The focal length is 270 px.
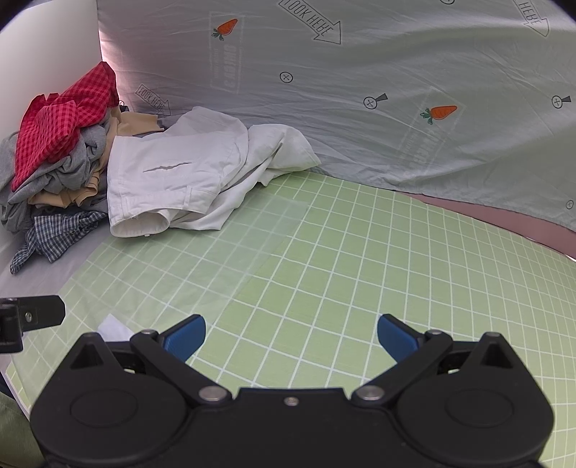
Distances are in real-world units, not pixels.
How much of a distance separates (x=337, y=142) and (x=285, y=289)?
13.91 inches

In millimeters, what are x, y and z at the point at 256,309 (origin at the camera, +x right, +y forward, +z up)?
(-47, 332, -73)

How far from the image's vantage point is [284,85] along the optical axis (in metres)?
0.497

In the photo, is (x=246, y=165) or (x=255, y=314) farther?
(x=246, y=165)

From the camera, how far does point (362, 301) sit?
0.344 meters

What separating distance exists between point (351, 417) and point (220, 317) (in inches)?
11.60

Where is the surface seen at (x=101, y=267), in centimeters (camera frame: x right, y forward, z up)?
(-32.1, 36.4, -2.7)

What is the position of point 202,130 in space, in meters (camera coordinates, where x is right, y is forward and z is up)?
(-0.224, 0.588, 0.298)

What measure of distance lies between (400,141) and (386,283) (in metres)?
0.297

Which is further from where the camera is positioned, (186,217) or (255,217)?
(255,217)

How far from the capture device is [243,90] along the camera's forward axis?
1.756 ft

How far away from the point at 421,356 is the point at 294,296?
11.07 inches

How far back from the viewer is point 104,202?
0.426 m

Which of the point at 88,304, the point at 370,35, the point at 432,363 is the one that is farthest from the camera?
the point at 370,35

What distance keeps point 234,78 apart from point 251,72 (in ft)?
0.162

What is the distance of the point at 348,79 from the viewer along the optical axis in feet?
1.431

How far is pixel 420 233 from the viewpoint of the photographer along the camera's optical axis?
0.444 m

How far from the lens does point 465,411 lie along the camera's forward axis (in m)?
0.042

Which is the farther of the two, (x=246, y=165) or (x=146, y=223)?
(x=246, y=165)

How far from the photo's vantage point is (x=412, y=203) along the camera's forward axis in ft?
1.657

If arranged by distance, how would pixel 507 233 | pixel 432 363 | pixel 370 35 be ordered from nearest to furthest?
pixel 432 363 → pixel 370 35 → pixel 507 233

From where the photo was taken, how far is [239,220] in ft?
1.474

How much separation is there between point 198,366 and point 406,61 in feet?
1.858
